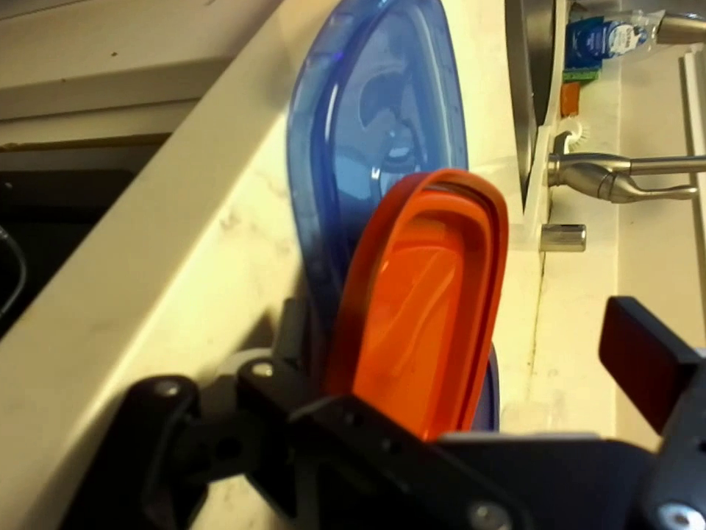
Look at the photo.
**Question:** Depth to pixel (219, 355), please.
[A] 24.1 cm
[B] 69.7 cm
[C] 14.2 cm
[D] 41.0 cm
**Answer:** C

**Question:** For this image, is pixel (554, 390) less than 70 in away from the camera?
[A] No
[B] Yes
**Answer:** B

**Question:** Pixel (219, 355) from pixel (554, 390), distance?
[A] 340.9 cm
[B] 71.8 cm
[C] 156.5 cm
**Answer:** B

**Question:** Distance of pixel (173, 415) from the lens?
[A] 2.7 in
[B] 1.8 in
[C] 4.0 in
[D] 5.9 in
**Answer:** C

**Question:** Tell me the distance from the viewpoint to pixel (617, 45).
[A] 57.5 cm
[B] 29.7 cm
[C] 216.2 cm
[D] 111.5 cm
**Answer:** D

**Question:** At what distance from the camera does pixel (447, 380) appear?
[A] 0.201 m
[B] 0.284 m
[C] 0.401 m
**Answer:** B

